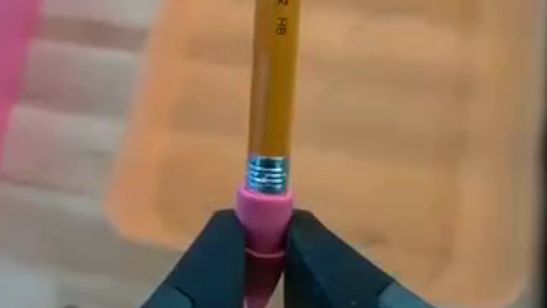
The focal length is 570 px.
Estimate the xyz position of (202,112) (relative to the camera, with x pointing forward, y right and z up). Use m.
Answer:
(0.332, -0.042, 0.025)

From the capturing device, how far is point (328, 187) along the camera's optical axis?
327 millimetres

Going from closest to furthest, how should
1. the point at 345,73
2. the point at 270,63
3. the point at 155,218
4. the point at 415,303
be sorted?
1. the point at 415,303
2. the point at 270,63
3. the point at 155,218
4. the point at 345,73

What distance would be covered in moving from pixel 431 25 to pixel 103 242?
0.763 feet

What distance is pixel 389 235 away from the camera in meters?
0.323

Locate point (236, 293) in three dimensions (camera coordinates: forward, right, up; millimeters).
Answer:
(74, -5, -18)

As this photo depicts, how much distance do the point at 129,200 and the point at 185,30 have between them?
0.109 metres

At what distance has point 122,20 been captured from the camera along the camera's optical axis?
34.2cm

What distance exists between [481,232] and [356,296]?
0.273 m

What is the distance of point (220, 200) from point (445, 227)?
0.126m

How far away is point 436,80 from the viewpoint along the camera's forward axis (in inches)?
13.51

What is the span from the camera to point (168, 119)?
33.1 centimetres

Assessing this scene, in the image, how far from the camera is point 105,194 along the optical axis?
319 mm

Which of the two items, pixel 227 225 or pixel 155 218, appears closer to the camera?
pixel 227 225

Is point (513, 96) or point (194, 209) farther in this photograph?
point (513, 96)

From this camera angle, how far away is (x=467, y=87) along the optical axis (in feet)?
1.126

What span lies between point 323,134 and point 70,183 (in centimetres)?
15.0

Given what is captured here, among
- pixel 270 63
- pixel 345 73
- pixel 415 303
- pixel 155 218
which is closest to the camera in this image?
pixel 415 303

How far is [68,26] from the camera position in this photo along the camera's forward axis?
1.113 ft

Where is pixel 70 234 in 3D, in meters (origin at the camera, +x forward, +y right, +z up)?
(0.313, -0.116, -0.046)

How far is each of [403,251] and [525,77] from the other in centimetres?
12.7

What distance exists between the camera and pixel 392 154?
0.333 metres

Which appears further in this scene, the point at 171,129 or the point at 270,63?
the point at 171,129
